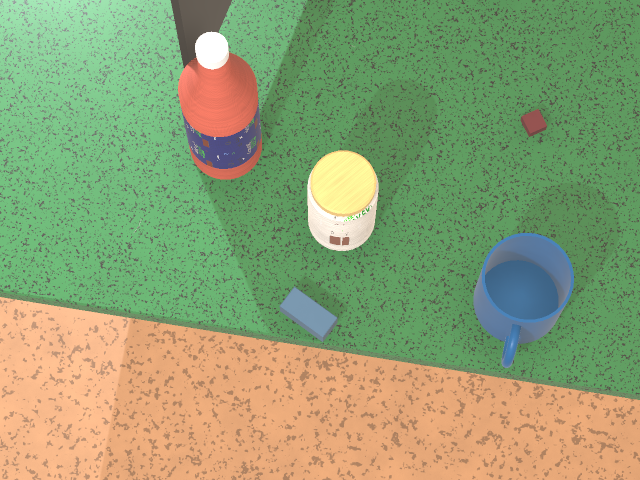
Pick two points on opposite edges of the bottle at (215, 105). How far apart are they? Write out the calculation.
True size ≈ 7.4 cm
Opposite edges: (182, 109), (258, 101)
Size in pixels = √((258 − 182)² + (109 − 101)²) = 76 px
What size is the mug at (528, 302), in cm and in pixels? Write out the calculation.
True size ≈ 9.8 cm
Opposite edges: (487, 256), (551, 328)
Size in pixels = √((551 − 487)² + (328 − 256)²) = 96 px
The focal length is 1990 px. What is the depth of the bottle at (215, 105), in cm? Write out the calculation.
Distance from the camera = focal length × true size ÷ size in pixels = 1990 × 7.4 ÷ 76 = 193.8 cm
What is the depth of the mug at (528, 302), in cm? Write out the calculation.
Distance from the camera = focal length × true size ÷ size in pixels = 1990 × 9.8 ÷ 96 = 203.1 cm
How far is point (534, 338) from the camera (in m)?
2.02
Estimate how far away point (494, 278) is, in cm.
205.1
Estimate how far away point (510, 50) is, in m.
2.12
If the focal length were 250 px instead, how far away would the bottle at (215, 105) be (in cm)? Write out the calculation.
Distance from the camera = focal length × true size ÷ size in pixels = 250 × 7.4 ÷ 76 = 24.3 cm
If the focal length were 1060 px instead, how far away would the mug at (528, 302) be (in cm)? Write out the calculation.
Distance from the camera = focal length × true size ÷ size in pixels = 1060 × 9.8 ÷ 96 = 108.2 cm
